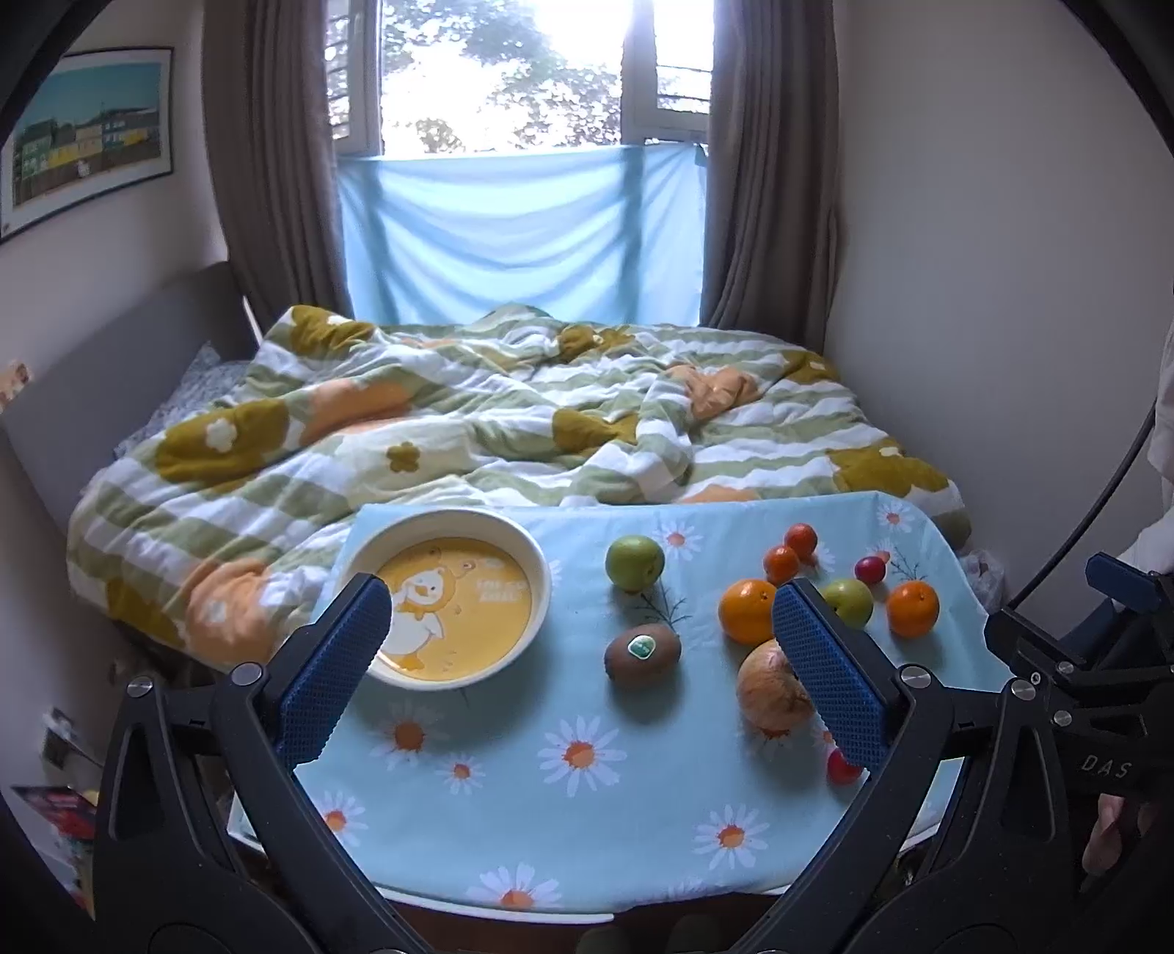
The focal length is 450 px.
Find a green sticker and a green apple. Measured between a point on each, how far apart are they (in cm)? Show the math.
Green sticker: pixel (643, 655), depth ≈ 31.4 cm
Green apple: pixel (635, 563), depth ≈ 38.2 cm
Difference across the image ≈ 5.6 cm
Depth difference = 38.2 - 31.4 = 6.8 cm
Total distance = √(difference across the image² + depth difference²) = √(5.6² + 6.8²) = 8.8 cm
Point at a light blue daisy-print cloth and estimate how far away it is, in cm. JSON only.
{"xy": [588, 808], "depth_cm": 24.2}
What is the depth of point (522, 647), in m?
0.32
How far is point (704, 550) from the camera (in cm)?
44.4
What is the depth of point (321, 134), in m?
0.98
